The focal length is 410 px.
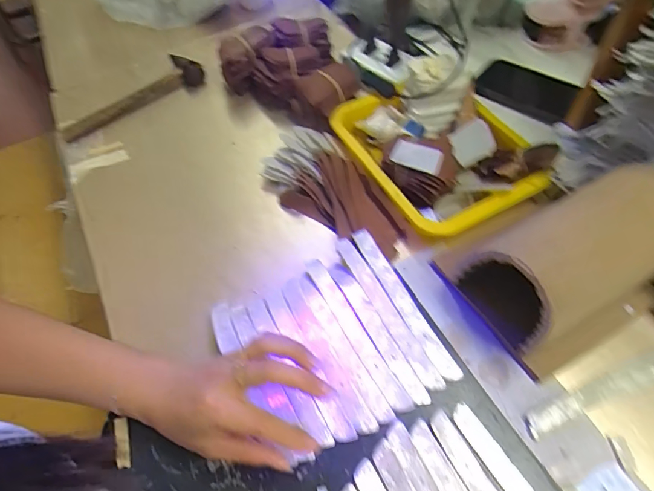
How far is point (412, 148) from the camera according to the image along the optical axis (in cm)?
49.3

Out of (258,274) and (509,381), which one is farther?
(258,274)

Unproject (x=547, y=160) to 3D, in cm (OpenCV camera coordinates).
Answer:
(26.3, -10.1, 49.2)

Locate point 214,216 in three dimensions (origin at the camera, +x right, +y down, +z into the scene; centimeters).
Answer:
(-14.9, -3.9, 55.4)

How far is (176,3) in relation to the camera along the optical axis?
0.784 m

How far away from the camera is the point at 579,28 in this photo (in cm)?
63.0

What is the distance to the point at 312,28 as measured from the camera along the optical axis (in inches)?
25.74

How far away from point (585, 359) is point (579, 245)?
128mm

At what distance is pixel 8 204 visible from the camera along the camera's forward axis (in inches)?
62.00

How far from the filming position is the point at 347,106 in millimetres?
591

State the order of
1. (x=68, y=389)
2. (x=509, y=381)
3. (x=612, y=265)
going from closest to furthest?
(x=68, y=389) → (x=612, y=265) → (x=509, y=381)

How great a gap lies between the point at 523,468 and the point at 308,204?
36.0cm

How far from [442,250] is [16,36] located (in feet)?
8.403

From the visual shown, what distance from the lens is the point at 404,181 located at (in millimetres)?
495

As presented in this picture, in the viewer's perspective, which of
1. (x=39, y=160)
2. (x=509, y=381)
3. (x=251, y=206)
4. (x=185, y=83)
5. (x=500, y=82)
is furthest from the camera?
(x=39, y=160)

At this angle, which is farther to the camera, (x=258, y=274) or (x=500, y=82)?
(x=500, y=82)

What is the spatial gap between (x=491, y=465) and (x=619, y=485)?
12.5 cm

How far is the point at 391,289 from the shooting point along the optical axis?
0.419 meters

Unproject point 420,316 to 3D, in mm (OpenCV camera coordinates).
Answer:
(91, 69, 399)

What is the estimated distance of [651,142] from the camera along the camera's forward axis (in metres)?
0.418

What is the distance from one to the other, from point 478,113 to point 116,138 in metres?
0.537

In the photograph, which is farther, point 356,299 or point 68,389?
point 356,299

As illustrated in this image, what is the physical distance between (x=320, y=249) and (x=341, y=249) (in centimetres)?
3.9
